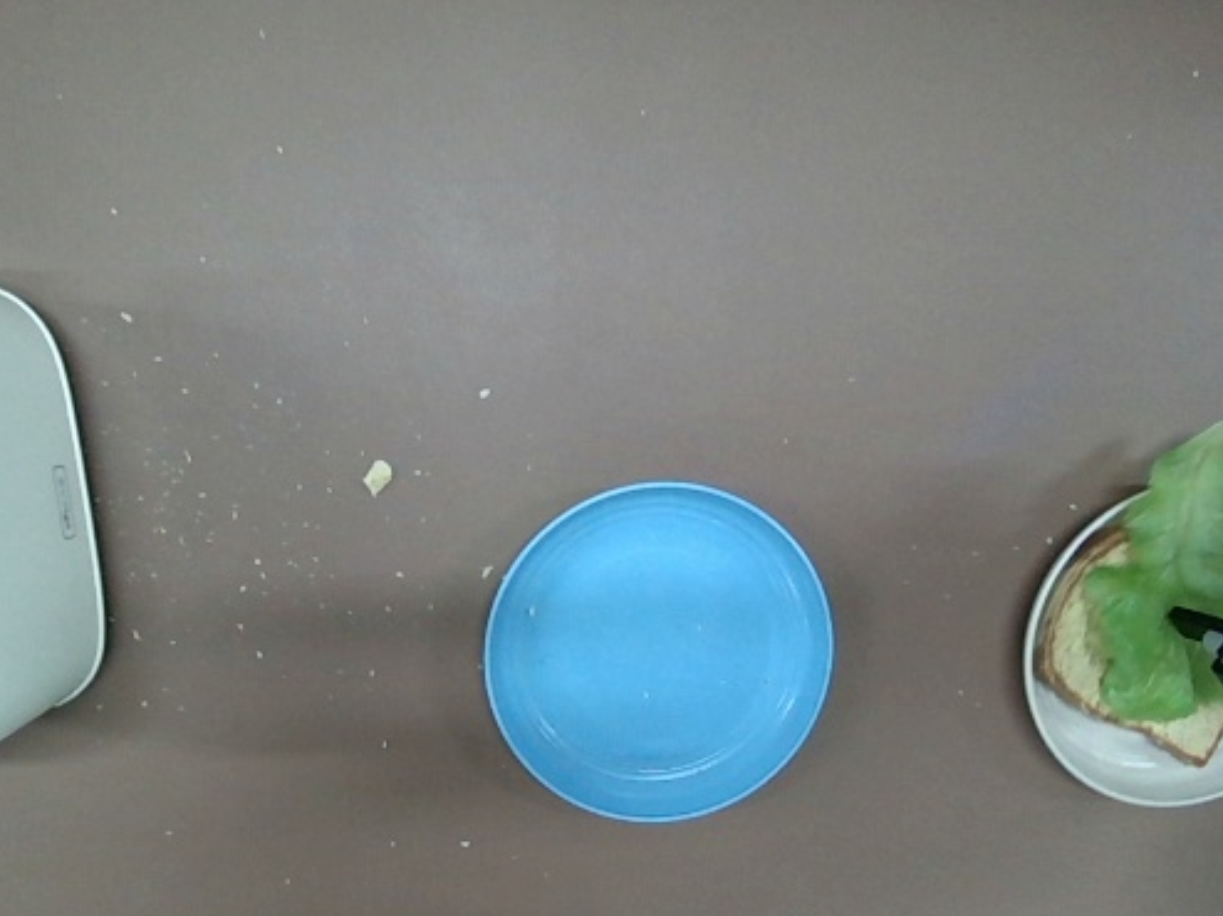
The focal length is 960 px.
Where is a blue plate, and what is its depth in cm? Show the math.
Position in the image: (657, 637)
Endpoints: (486, 652), (833, 652)
Size in the image = 833 − 486 = 347 px
Physical size ≈ 19.8 cm
Depth = focal length × physical size / size in the image = 960 × 19.8 / 347 = 54.8 cm
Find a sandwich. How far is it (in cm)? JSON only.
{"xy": [1115, 657], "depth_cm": 55.8}
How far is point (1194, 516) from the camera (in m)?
0.544
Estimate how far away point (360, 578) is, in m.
0.548
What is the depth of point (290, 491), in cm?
53.7
